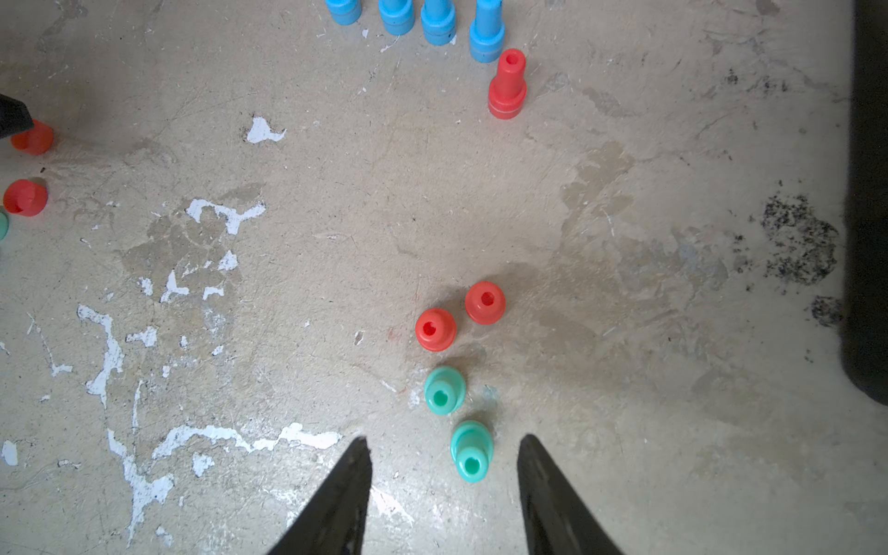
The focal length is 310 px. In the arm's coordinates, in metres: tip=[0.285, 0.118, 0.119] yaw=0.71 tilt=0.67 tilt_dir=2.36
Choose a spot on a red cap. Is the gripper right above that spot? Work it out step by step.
Red cap: pixel (485, 299)
Spot straight below the gripper: (453, 407)
Offset right in the picture ~ 0.019 m
Offset up in the picture ~ 0.055 m
Picture right, in the arm's axes = (cos(yaw), sin(yaw)) = (cos(0.71), sin(0.71)) = (0.758, 0.652)
Picture up, in the arm's axes = (-sin(yaw), cos(yaw)) = (-0.652, 0.758)
Move = offset right * picture right + offset up * picture up = 0.019 * (0.758, 0.652) + 0.055 * (-0.652, 0.758) = (-0.021, 0.054) m
Goal = tip + move = (0.285, 0.118) + (-0.021, 0.054) = (0.264, 0.172) m
Length of the move = sqrt((-0.021)**2 + 0.054**2) = 0.058 m
Lined up (within 0.02 m)? 0.058 >= 0.02, so no
